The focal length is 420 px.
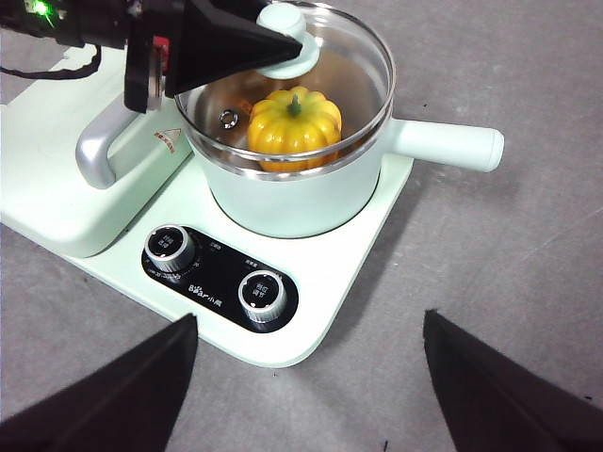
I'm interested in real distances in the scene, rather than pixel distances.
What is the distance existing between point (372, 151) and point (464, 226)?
161mm

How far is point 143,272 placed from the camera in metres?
0.33

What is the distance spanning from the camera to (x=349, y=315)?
365 mm

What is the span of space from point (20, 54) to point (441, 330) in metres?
0.68

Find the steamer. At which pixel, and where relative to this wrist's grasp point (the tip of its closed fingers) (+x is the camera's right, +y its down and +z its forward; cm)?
(291, 202), offset (-1.3, -4.5, 17.9)

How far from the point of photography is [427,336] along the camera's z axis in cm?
11.7

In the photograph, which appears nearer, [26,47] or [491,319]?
[491,319]

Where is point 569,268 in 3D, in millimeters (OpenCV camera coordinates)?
(231, 39, 378)

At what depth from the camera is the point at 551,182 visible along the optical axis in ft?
1.40

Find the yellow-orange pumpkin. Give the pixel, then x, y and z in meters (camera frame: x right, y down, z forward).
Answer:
[293,127], at (-0.012, -0.077, 0.337)

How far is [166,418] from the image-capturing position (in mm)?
102

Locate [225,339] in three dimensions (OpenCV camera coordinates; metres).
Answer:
(-0.060, 0.082, 0.305)

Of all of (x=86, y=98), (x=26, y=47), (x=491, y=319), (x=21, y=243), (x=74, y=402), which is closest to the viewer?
(x=74, y=402)

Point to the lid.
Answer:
(354, 67)

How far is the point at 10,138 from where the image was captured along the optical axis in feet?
1.20

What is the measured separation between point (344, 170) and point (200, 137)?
9.8 centimetres

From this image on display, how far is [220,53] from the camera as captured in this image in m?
0.27

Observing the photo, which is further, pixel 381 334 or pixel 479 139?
pixel 381 334

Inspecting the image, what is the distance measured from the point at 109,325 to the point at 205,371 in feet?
0.32

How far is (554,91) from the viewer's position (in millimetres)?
489
